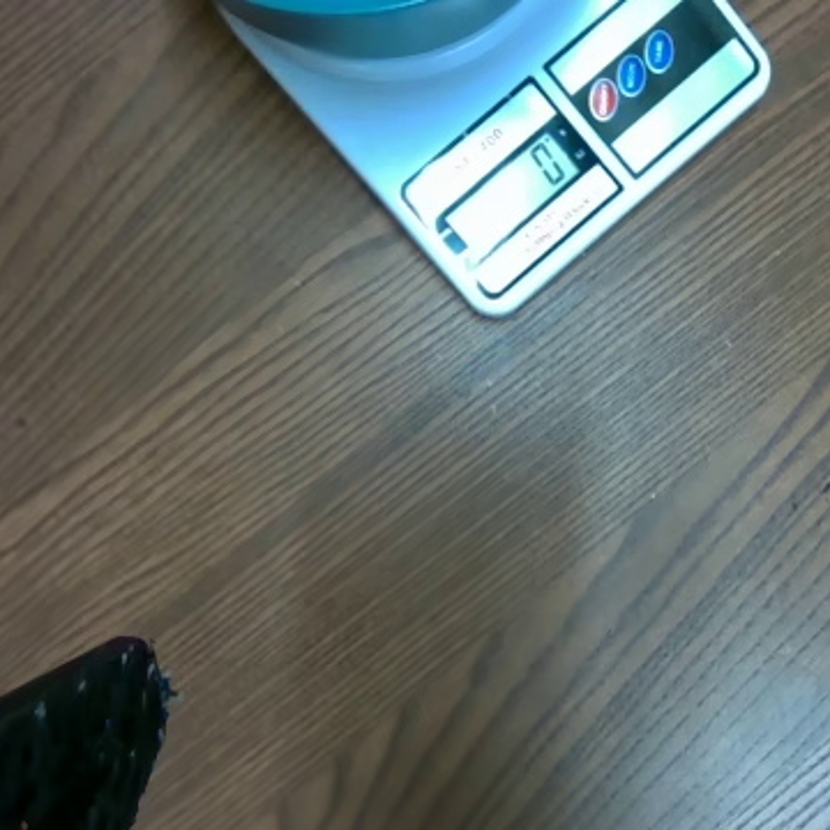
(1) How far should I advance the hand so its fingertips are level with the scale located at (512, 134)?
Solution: About 23.2 cm, forward only.
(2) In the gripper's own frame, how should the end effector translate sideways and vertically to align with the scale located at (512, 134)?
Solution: You'd move 0.6 cm left and 4.3 cm up.
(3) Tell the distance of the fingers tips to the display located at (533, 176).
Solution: Close to 22.9 cm.
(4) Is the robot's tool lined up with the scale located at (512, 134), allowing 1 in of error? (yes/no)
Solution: no
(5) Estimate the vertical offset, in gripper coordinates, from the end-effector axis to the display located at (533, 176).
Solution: Shift 2.9 cm up.
